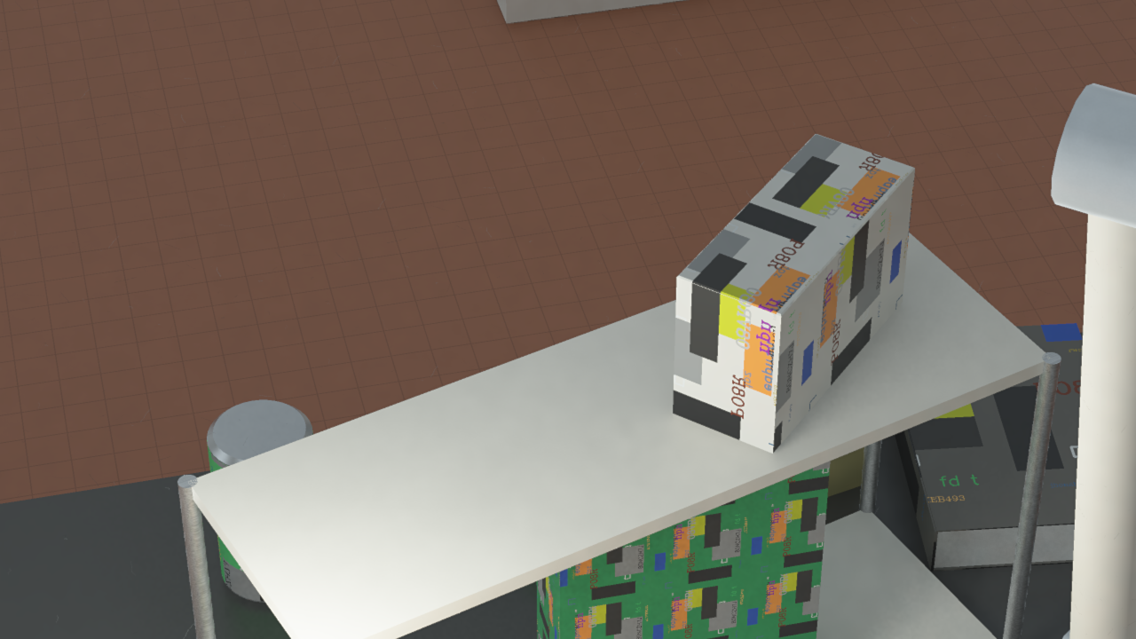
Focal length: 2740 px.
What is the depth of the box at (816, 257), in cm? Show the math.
Physical size: about 18.9 cm
Endpoints: (681, 416), (898, 162)
Size in pixels = sqrt((898 - 681)^2 + (416 - 162)^2) = 334 px
Distance = focal length * physical size / size in pixels = 2740 * 18.9 / 334 = 155.0 cm
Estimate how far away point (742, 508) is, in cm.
157.1
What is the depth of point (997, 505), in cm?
178.4
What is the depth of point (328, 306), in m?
3.152
